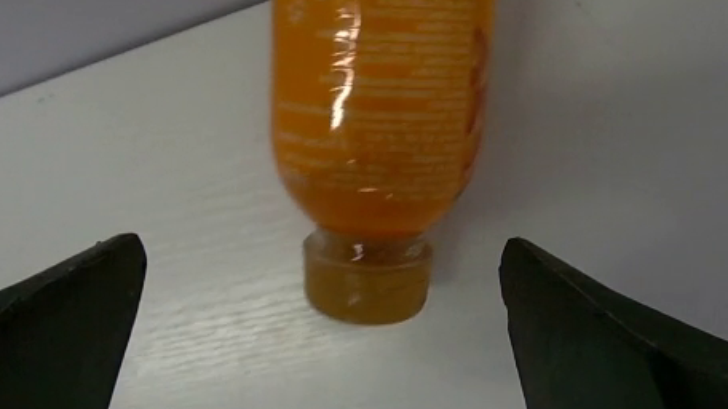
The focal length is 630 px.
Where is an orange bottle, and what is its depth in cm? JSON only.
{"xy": [383, 2], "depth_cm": 15.2}
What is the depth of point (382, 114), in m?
0.158
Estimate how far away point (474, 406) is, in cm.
21.0
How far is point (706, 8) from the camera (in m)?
0.197
